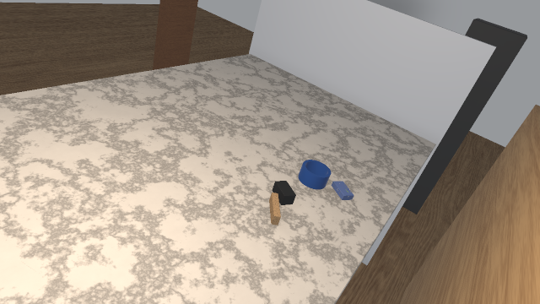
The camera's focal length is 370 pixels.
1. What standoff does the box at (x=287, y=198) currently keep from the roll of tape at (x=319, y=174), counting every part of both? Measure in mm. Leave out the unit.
85
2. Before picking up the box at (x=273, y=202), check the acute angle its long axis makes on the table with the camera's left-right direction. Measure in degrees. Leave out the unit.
87
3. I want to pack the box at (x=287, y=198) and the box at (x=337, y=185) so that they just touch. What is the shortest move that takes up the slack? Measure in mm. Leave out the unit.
180
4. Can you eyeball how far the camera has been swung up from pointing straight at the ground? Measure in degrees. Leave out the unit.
60
